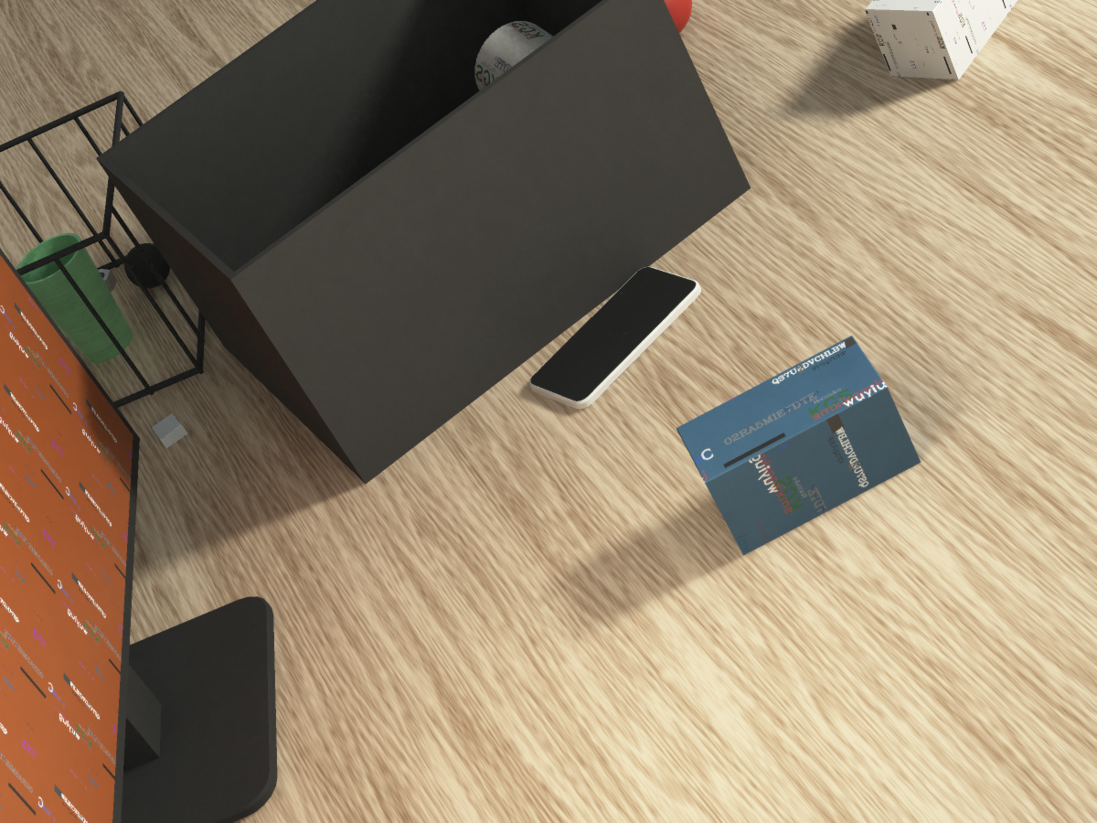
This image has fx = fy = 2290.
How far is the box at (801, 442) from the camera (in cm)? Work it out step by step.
True span ≈ 13.6 cm
Endpoints: (709, 492), (890, 396)
Apparent span = sqrt((890 - 709)^2 + (492 - 396)^2) = 205 px
Depth = focal length * true span / apparent span = 2290 * 13.6 / 205 = 151.9 cm
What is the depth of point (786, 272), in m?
1.78
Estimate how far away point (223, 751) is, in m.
1.63
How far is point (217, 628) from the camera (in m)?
1.74
